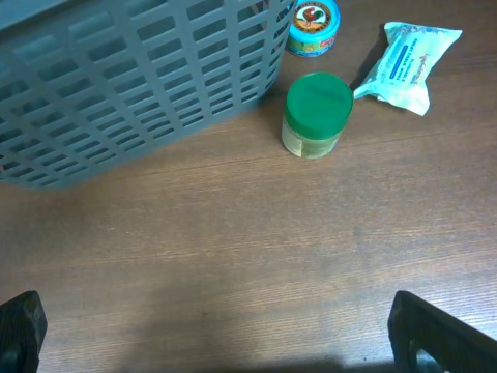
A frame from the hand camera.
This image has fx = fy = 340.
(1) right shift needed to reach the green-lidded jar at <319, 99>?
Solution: yes
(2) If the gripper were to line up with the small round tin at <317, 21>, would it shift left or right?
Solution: right
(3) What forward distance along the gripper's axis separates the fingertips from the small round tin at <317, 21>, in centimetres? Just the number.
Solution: 40.4
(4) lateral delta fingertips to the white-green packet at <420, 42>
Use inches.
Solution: right 9.5
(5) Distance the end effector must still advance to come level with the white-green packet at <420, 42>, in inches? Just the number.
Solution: 14.4
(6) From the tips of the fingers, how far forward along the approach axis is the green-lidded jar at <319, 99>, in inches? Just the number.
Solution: 10.7
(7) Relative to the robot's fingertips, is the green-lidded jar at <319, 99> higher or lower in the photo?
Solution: higher
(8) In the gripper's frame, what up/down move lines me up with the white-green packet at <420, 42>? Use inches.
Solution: up 2.4
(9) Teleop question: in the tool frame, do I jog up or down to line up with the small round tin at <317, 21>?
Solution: up
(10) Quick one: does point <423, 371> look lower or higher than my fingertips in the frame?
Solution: lower
